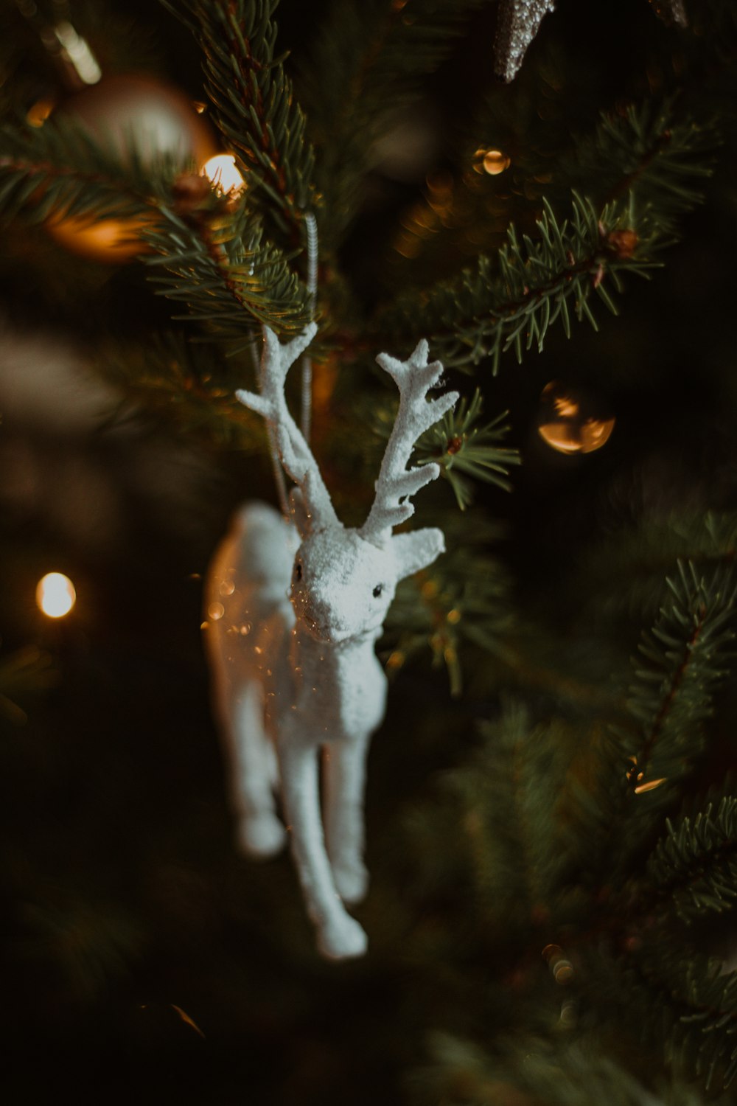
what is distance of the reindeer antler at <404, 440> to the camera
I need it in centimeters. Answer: 19.5 cm.
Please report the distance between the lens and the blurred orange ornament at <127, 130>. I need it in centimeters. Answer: 23.1 cm.
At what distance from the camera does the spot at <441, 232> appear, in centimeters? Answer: 26.9 cm.
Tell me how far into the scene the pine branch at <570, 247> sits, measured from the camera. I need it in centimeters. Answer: 19.5 cm.
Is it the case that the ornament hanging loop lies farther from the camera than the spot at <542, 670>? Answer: No.
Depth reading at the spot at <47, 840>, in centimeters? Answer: 33.3 cm.
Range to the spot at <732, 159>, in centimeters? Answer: 26.0 cm.
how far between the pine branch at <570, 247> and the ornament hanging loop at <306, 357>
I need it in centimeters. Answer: 5.6 cm.
